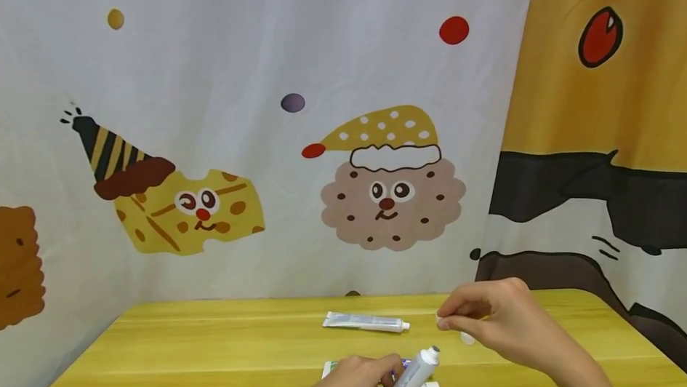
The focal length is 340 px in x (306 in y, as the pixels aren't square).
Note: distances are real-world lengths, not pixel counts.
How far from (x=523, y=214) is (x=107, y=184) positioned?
2.503ft

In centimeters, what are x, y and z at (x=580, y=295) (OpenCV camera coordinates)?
(48.8, 23.2, 66.3)

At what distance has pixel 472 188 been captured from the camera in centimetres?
62.3

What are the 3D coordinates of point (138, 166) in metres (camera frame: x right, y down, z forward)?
(-0.346, -0.050, 0.600)

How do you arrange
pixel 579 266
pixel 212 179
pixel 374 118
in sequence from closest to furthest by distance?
pixel 374 118 → pixel 212 179 → pixel 579 266

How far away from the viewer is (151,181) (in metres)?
0.610

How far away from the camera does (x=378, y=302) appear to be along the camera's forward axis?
705 millimetres

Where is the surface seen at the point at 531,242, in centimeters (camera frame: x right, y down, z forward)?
(39.9, 11.3, 69.3)

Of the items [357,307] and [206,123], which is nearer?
[206,123]

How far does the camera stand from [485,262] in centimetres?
70.6

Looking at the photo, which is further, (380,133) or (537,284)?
(537,284)

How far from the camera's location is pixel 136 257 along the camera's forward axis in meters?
0.684

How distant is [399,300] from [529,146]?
16.50 inches

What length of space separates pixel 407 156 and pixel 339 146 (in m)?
0.118

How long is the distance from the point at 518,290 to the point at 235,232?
20.29 inches

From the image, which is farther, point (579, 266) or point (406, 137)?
point (579, 266)

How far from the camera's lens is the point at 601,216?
665 millimetres

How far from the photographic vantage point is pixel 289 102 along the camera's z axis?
1.828 feet

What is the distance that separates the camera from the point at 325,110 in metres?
0.558

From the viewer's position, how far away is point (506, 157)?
61.0 cm

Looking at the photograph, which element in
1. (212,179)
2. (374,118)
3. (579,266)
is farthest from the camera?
(579,266)

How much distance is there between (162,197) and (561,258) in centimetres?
80.3

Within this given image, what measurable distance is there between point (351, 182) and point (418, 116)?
16.8 cm
